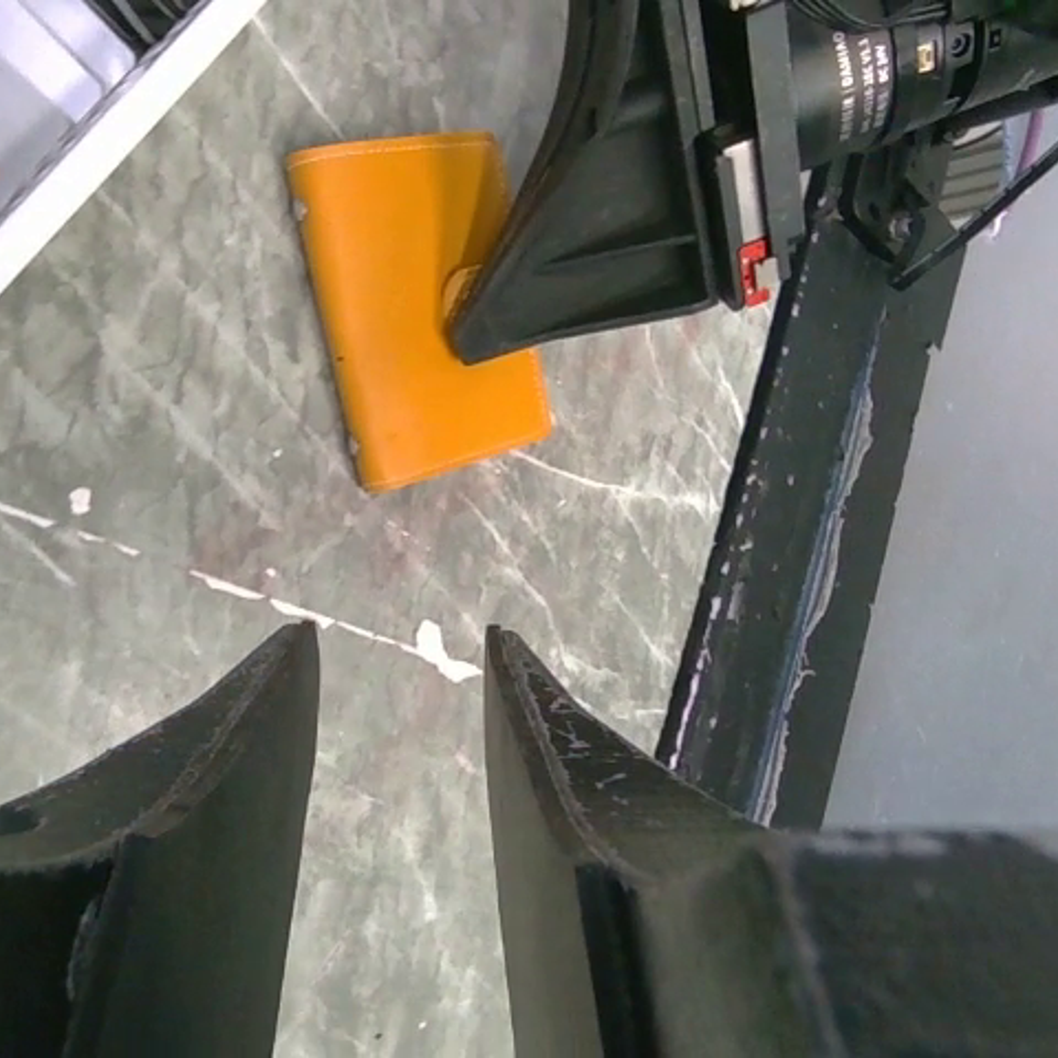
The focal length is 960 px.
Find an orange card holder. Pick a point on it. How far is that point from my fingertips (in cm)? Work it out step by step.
Where the fingertips would meet: pixel (399, 647), depth: about 14.9 cm
Orange card holder: pixel (404, 199), depth: about 30.0 cm
Ahead = object depth - fingertip depth = 30.0 - 14.9 = 15.1 cm
Right of the fingertips: about -0.5 cm
Down from the fingertips: about -12.3 cm
Distance = sqrt(ahead^2 + right^2 + down^2) = sqrt(15.1^2 + (-0.5)^2 + (-12.3)^2) = 19.5 cm
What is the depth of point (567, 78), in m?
0.285
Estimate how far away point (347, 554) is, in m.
0.309
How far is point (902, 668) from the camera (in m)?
0.504
